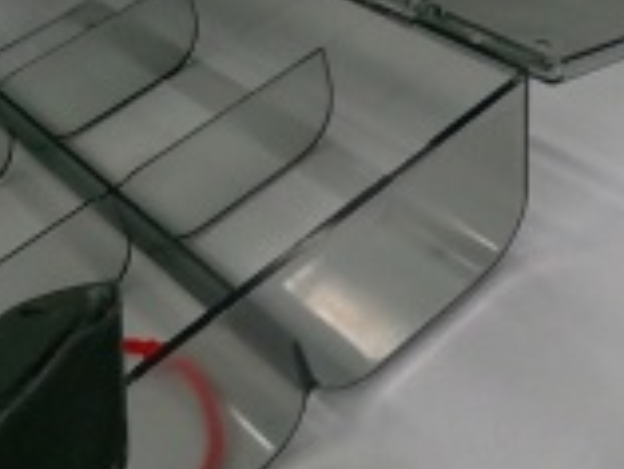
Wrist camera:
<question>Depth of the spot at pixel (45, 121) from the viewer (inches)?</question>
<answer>That's 9.4 inches.</answer>
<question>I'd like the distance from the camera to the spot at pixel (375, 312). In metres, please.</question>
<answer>I'd say 0.158 metres.</answer>
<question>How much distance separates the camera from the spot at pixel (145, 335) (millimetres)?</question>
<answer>187 millimetres or so.</answer>
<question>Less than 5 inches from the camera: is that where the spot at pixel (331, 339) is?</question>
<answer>no</answer>
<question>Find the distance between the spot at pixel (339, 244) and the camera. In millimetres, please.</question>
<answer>Depth: 140 millimetres.</answer>
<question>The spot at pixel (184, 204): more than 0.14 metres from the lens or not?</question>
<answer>yes</answer>
